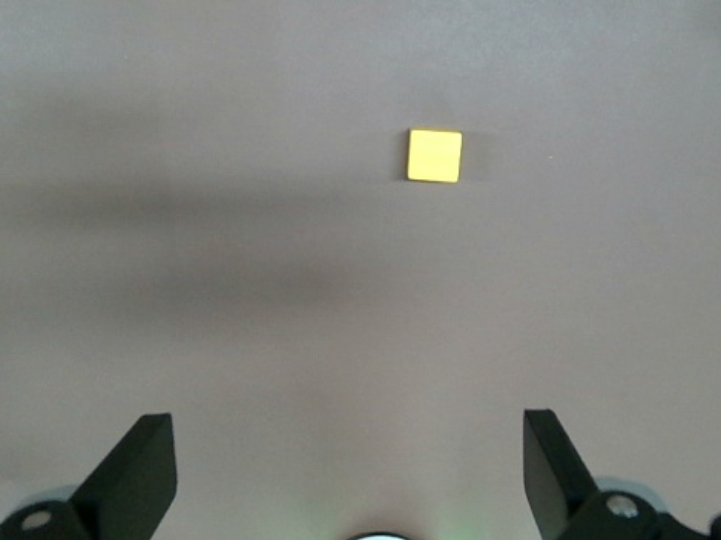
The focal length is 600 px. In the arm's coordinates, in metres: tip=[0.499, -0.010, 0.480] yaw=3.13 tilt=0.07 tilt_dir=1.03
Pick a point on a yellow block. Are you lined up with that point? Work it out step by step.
Yellow block: pixel (434, 149)
Spot straight below the gripper: (389, 184)
Error right in the image: about 0.047 m
Error up in the image: about 0.041 m
Image right, in the arm's axes = (cos(yaw), sin(yaw)) = (cos(3.13), sin(3.13)) = (-1.000, 0.012)
Image up, in the arm's axes = (-sin(yaw), cos(yaw)) = (-0.012, -1.000)
Move = error right * image right + error up * image up = 0.047 * (-1.000, 0.012) + 0.041 * (-0.012, -1.000) = (-0.047, -0.040) m
New position = tip + move = (0.499, -0.010) + (-0.047, -0.040) = (0.452, -0.050) m
Length of the move = sqrt((-0.047)^2 + (-0.040)^2) = 0.062 m
Lined up (within 0.02 m)? 0.062 >= 0.02, so no
